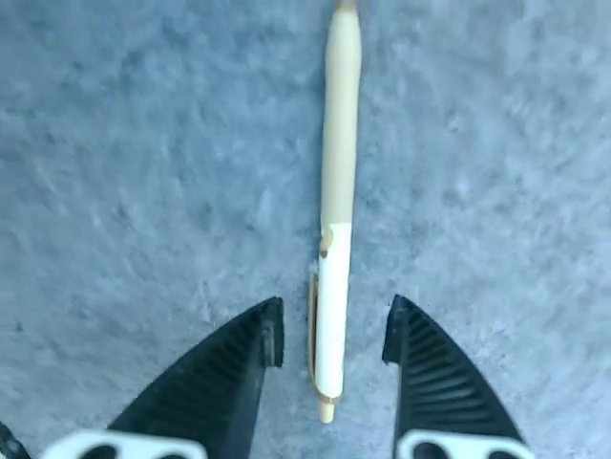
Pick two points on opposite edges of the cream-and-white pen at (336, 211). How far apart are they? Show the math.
Physical size ~ 1.1 cm
Opposite edges: (320, 210), (352, 212)
Size in pixels = sqrt((352 - 320)**2 + (212 - 210)**2) = 32 px
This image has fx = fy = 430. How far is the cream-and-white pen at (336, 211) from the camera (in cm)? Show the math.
Depth = focal length * physical size / size in pixels = 430 * 1.1 / 32 = 14.8 cm
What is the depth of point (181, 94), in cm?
14.0
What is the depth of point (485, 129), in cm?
14.2
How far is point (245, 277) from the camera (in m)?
0.167
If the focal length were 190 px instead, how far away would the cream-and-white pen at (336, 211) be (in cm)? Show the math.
Depth = focal length * physical size / size in pixels = 190 * 1.1 / 32 = 6.5 cm
